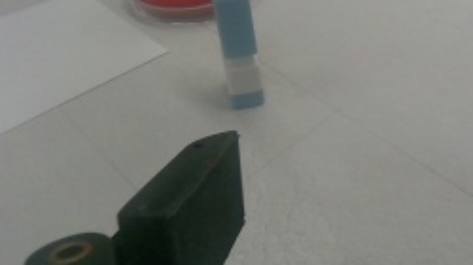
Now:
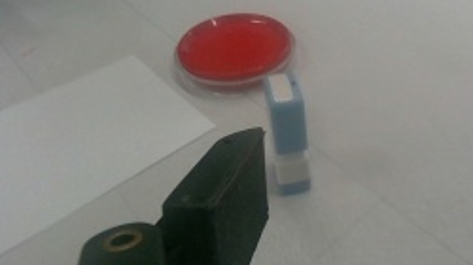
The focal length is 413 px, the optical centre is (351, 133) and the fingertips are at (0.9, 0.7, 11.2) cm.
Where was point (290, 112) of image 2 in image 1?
[234, 6]
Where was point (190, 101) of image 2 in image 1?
[141, 29]
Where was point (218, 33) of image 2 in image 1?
out of view
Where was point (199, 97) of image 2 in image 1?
[152, 26]
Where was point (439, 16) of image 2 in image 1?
out of view
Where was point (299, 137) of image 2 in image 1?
[248, 38]
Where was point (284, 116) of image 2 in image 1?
[229, 11]
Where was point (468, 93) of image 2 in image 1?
[429, 21]
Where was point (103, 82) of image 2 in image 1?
[48, 14]
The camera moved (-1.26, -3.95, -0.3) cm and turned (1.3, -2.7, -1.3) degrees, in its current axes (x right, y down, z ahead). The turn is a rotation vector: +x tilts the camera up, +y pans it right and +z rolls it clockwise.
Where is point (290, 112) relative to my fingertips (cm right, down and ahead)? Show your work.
Same point in image 1: (234, 6)
Lens distortion: small
Without the rotation = (234, 6) rotated by (-1.3, 2.7, 1.3) degrees = (258, 15)
Shift in y = 15 - 112 = -97 px
Pixels from centre = 15 - 133 = -118 px
Depth = (focal length * move down - pixels from centre * move ahead) / shift = (413 * (-3.95) - (-118) * (-0.3)) / (-97) = (-1631.35 - 35.4) / (-97) = -1666.75 / (-97) = 17.2 cm
Right of the camera = (x - centre x) * depth / focal length = (290 - 351) * 17.2 / 413 = -2.5 cm
Down from the camera = (y - centre y) * depth / focal length = (112 - 133) * 17.2 / 413 = -0.9 cm
Offset = (right, down, depth) - fingertips = (-2.5, -0.9, 17.2) - (0.9, 0.7, 11.2) = (-3.4, -1.6, 6.0) cm
Between the fingers? no
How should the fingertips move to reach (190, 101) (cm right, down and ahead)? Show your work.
Same point in image 1: (141, 29)
Lens distortion: small
Without the rotation = (141, 29) rotated by (-1.3, 2.7, 1.3) degrees = (168, 37)
Shift in y = 37 - 101 = -64 px
Pixels from centre = 37 - 133 = -96 px
Depth = (focal length * move down - pixels from centre * move ahead) / shift = (413 * (-3.95) - (-96) * (-0.3)) / (-64) = (-1631.35 - 28.8) / (-64) = -1660.15 / (-64) = 25.9 cm
Right of the camera = (x - centre x) * depth / focal length = (190 - 351) * 25.9 / 413 = -10.1 cm
Down from the camera = (y - centre y) * depth / focal length = (101 - 133) * 25.9 / 413 = -2.0 cm
Offset = (right, down, depth) - fingertips = (-10.1, -2.0, 25.9) - (0.9, 0.7, 11.2) = (-11.0, -2.7, 14.7) cm
Between the fingers? no
